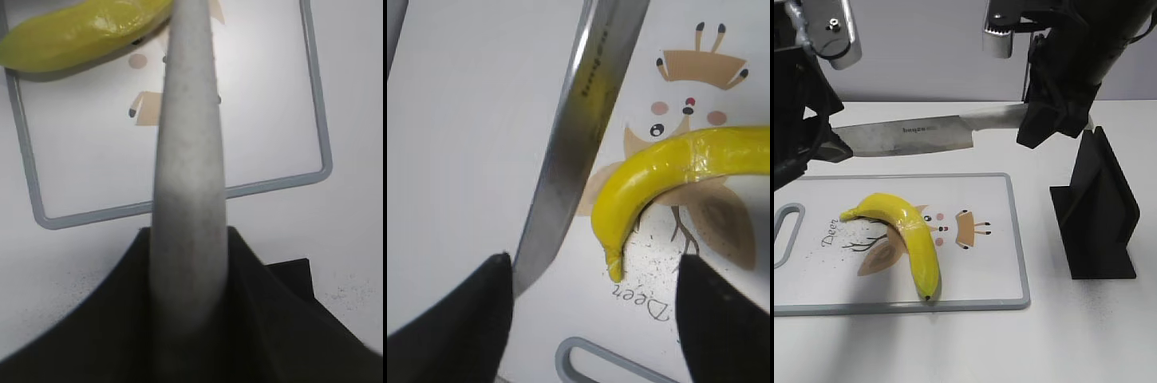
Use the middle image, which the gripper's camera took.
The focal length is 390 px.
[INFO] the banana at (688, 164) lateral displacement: Right by 7 centimeters.
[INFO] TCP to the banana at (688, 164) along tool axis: 15 centimeters.
